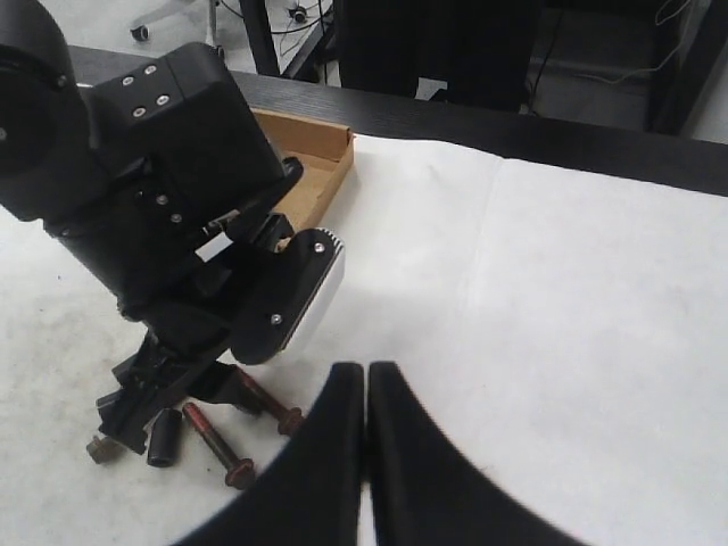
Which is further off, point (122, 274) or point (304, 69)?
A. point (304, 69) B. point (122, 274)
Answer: A
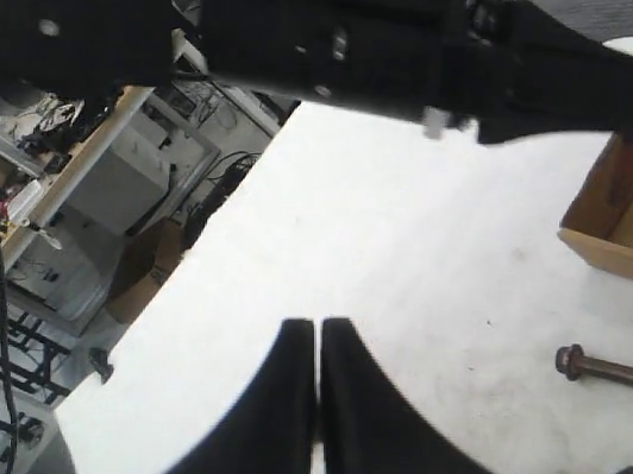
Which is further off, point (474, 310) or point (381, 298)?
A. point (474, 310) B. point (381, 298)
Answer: B
